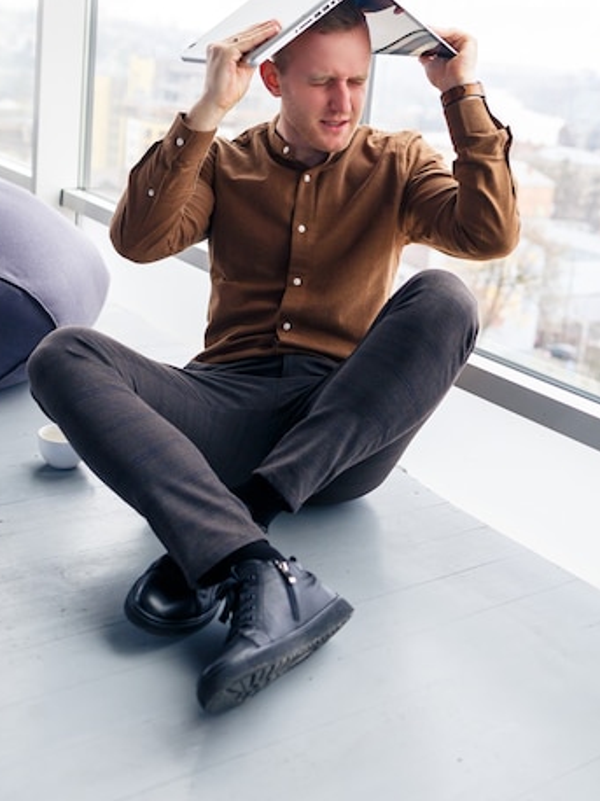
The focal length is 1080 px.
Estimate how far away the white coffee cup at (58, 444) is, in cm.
189.8
